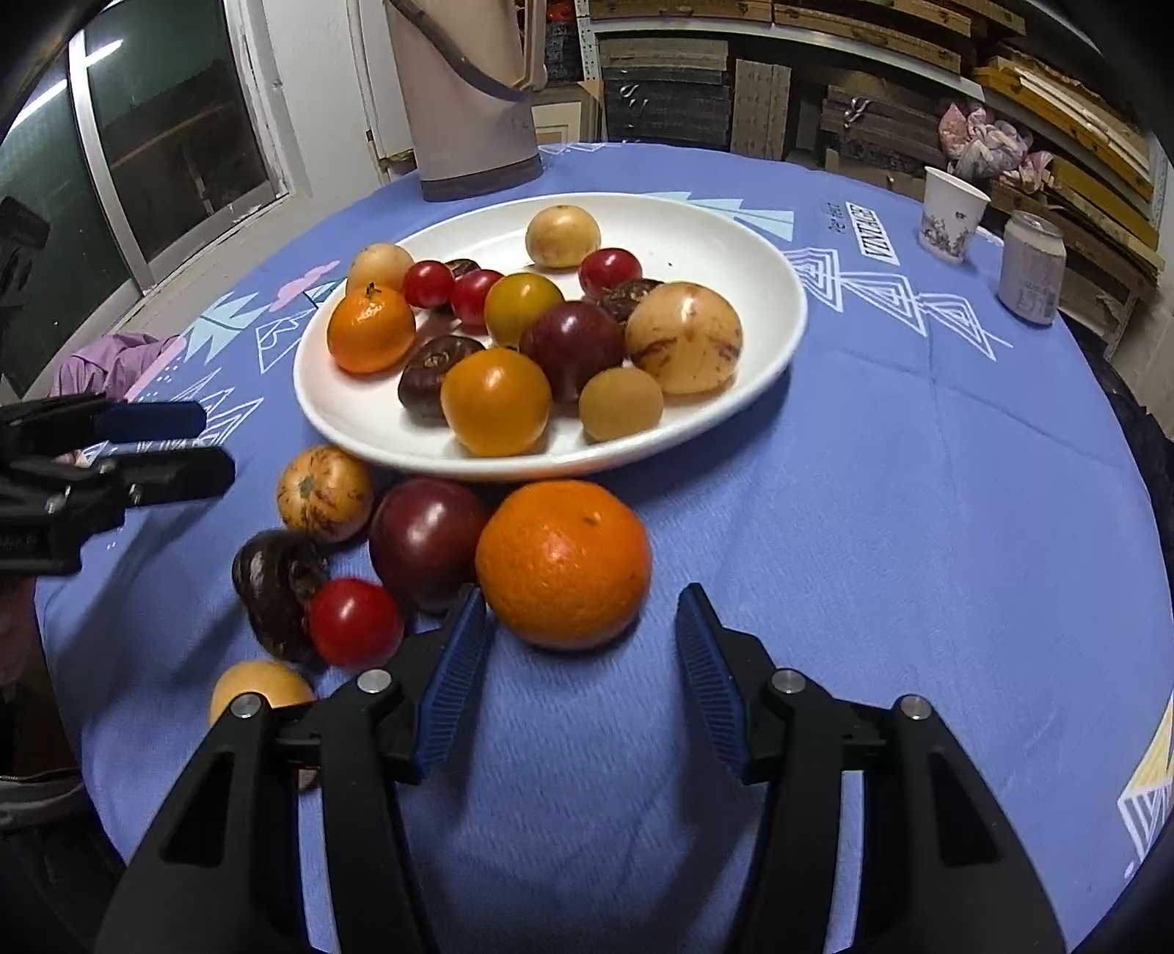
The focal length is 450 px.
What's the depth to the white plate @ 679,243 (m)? Estimated at 0.256 metres.
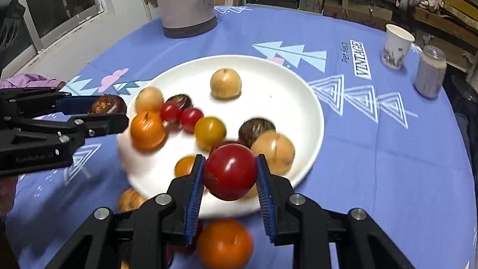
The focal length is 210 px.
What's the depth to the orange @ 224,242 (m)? Estimated at 0.136 metres.
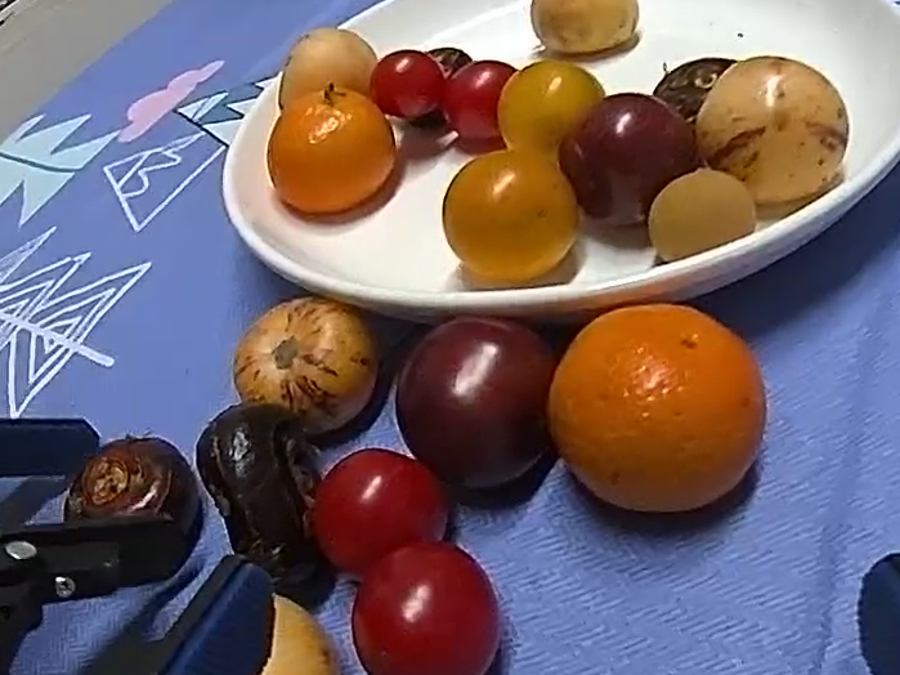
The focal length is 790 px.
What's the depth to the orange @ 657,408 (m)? Estimated at 0.157 metres.
